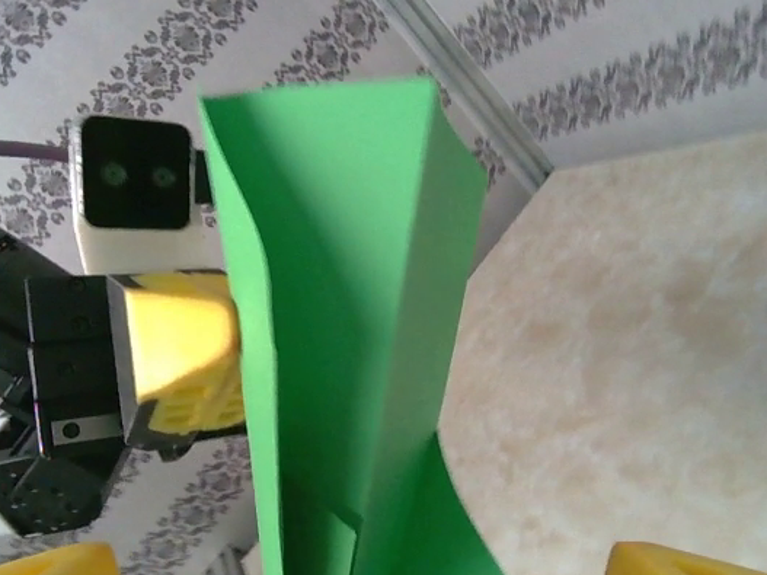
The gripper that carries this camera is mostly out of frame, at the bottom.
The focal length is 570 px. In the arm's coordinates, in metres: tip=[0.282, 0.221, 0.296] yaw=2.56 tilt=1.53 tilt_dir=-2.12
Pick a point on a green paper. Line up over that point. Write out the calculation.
Green paper: pixel (357, 357)
Spot straight below the gripper: below the picture
Error right in the picture ≈ 0.009 m
Error up in the picture ≈ 0.048 m
Picture right, in the arm's axes = (cos(yaw), sin(yaw)) = (cos(2.56), sin(2.56)) = (-0.836, 0.549)
Picture up, in the arm's axes = (-sin(yaw), cos(yaw)) = (-0.549, -0.836)
Move = error right * picture right + error up * picture up = 0.009 * (-0.836, 0.549) + 0.048 * (-0.549, -0.836) = (-0.034, -0.035) m
Goal = tip + move = (0.282, 0.221) + (-0.034, -0.035) = (0.248, 0.186) m
Distance to move = sqrt((-0.034)^2 + (-0.035)^2) = 0.049 m
Lined up before moving (within 0.02 m)? 0.049 >= 0.02, so no
